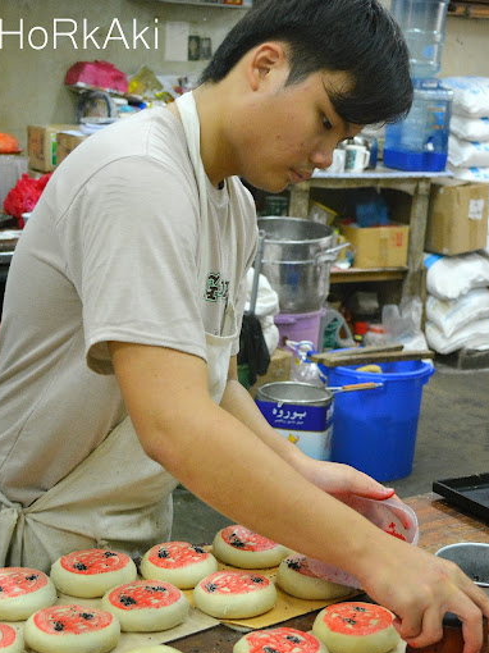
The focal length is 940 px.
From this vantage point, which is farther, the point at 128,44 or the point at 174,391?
the point at 128,44

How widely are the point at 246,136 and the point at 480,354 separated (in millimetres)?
4718

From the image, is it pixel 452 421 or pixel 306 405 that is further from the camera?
pixel 452 421

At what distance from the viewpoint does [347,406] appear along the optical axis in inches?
161

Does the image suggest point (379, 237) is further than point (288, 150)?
Yes

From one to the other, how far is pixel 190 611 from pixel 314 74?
837 mm

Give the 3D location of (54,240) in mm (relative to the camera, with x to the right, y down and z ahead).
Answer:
(-282, -128, 1411)

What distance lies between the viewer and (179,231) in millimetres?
1253

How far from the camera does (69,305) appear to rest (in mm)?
1457

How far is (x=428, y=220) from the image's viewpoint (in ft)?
19.3

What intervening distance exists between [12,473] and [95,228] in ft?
1.92

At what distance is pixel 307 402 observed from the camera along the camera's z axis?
3.81m

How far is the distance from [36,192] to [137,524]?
8.97ft

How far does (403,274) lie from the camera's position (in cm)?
585

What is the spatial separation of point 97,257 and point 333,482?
62 cm

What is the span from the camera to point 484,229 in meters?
5.77

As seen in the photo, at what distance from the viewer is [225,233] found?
5.40 ft

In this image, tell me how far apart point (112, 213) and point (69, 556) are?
632mm

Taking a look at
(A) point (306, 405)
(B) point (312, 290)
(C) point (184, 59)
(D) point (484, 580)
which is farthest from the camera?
(C) point (184, 59)

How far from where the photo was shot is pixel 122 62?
5.42m

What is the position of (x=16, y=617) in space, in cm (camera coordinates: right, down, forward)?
(-34, 44, 141)

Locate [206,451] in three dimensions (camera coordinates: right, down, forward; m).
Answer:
(-0.05, 0.16, 1.20)

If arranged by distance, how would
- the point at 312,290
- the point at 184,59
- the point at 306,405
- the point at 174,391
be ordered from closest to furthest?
1. the point at 174,391
2. the point at 306,405
3. the point at 312,290
4. the point at 184,59
